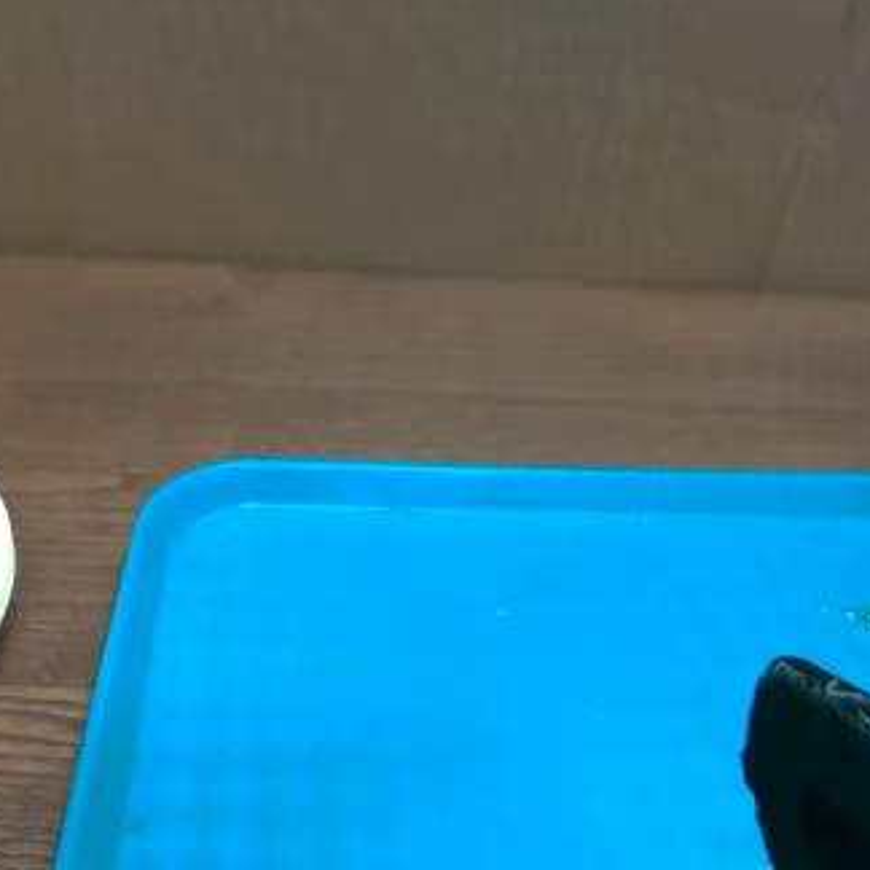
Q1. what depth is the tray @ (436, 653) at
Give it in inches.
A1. about 12.3 inches

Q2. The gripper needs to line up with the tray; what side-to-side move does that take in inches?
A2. right: 1.5 inches

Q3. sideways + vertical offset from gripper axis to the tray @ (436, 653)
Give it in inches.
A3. right: 1.5 inches, down: 5.9 inches

